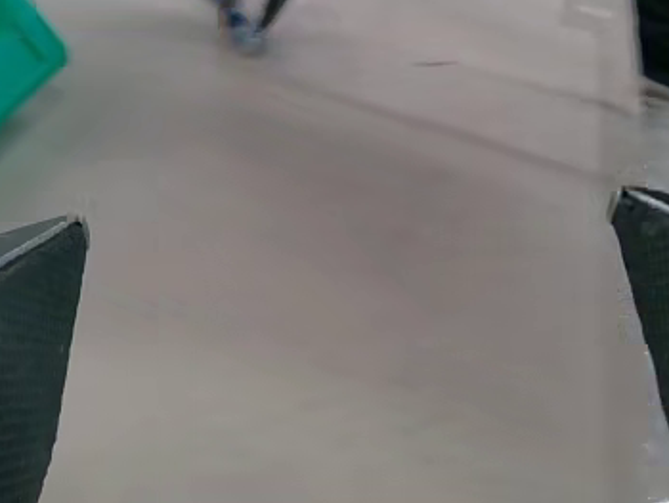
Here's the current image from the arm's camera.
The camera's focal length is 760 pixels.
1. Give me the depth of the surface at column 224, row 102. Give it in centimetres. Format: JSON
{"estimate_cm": 35.2}
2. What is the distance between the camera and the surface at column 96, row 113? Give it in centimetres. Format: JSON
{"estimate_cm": 33.5}
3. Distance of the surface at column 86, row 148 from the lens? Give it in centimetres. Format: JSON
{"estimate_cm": 31.5}
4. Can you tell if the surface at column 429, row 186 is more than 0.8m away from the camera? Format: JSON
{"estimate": false}
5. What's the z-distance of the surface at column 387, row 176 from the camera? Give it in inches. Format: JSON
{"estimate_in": 12.6}
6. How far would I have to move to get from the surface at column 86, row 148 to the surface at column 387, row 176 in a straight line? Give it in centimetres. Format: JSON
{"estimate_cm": 12.9}
